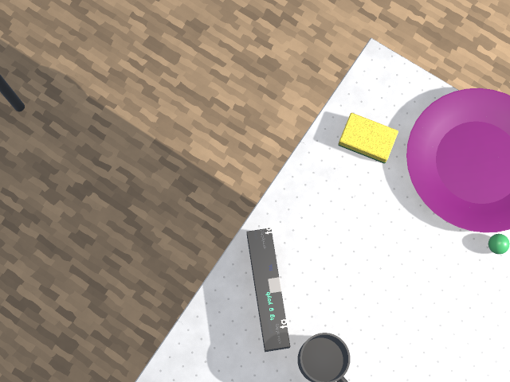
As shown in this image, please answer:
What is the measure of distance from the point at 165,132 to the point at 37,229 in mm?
423

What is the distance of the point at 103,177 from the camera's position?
2071 mm

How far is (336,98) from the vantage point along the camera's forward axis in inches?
55.85

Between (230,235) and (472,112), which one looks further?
(230,235)

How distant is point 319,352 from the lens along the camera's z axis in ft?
4.267

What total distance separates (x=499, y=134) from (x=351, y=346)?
465 millimetres

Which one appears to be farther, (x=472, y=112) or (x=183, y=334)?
(x=472, y=112)

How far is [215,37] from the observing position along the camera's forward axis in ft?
7.128

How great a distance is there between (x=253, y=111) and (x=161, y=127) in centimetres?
25.5

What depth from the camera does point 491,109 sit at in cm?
140.1

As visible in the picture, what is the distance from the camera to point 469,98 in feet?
4.589

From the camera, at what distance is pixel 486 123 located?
4.599 feet

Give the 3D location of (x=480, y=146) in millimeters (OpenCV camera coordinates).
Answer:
(404, -80, 1391)

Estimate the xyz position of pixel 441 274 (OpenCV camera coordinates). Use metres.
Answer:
(0.320, 0.144, 1.337)

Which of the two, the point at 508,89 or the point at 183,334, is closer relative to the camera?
the point at 183,334

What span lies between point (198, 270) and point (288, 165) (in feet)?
2.300

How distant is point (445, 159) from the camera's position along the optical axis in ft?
4.544
